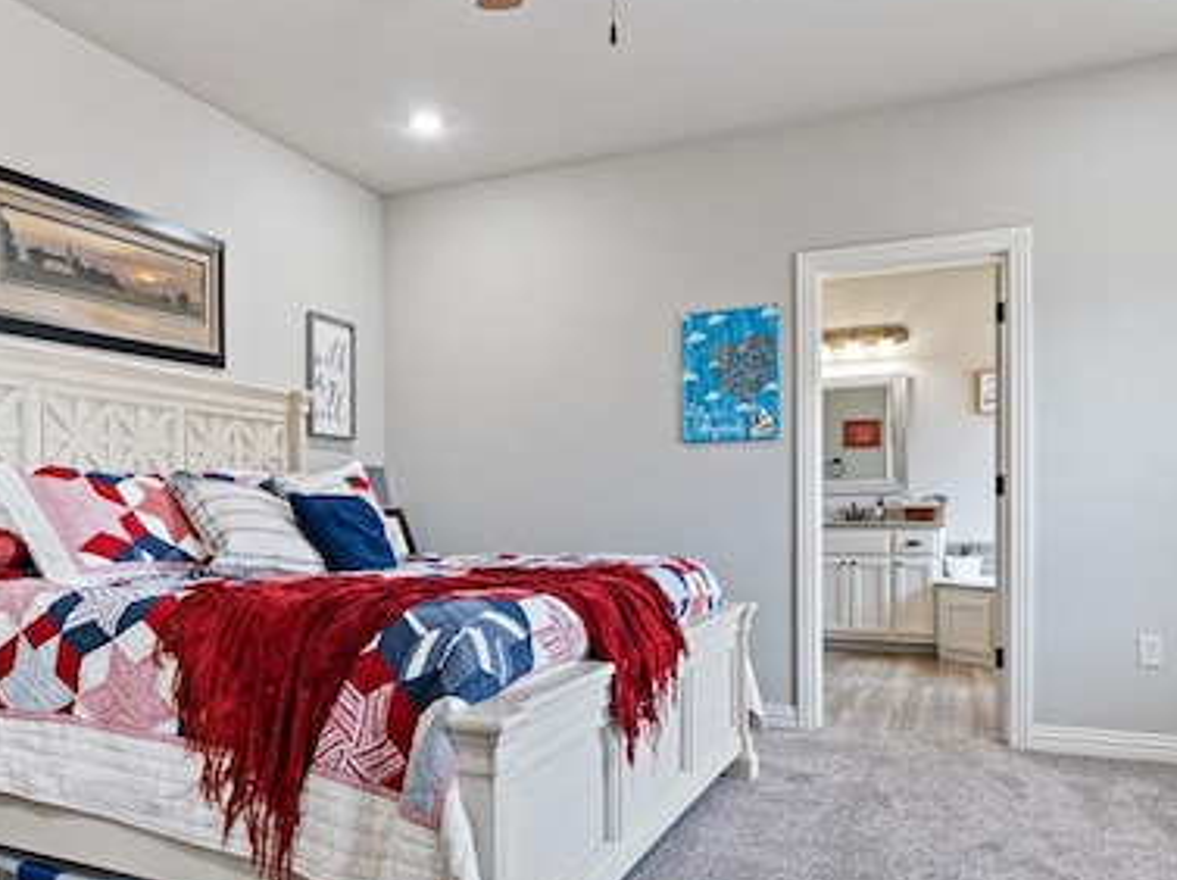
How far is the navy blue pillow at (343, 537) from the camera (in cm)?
295.5
